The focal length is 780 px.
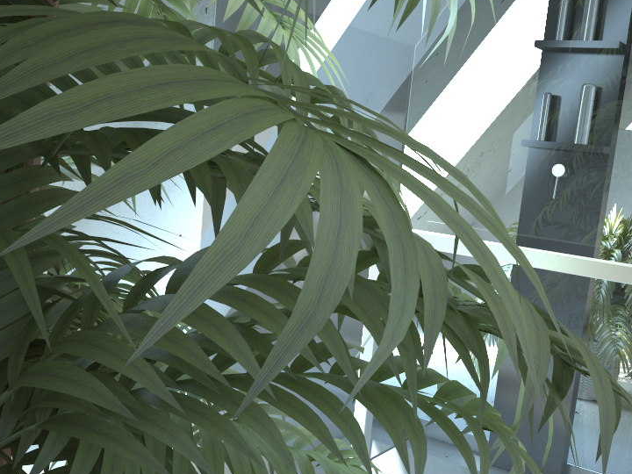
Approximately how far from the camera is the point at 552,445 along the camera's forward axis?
4.85ft

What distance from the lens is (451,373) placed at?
160cm

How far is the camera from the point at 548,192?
1.46 metres

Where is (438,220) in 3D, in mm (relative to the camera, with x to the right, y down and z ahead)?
(252, -33, 1599)

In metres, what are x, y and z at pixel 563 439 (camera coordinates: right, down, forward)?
(0.47, 0.39, 1.47)

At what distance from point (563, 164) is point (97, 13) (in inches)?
52.2

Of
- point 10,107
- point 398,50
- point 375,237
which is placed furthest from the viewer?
point 398,50

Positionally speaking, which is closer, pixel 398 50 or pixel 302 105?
pixel 302 105

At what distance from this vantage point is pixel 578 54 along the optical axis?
1421mm

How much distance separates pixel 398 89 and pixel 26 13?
4.79 ft

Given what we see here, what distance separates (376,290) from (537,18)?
118 cm

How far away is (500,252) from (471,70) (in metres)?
0.39

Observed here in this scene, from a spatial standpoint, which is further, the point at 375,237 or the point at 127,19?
the point at 375,237

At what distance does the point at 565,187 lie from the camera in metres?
1.44

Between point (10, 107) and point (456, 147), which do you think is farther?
point (456, 147)

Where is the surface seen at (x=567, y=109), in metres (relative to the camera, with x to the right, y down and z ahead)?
(0.46, -0.24, 1.44)

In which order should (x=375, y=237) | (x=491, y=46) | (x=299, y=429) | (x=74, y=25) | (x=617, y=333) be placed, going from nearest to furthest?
(x=74, y=25) < (x=375, y=237) < (x=299, y=429) < (x=617, y=333) < (x=491, y=46)

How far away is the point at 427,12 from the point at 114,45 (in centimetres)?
149

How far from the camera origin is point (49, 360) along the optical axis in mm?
439

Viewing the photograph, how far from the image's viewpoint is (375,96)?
167 cm

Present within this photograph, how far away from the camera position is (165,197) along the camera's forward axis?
6.75 ft

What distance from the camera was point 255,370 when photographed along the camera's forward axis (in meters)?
0.39

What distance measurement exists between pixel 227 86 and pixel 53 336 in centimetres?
30
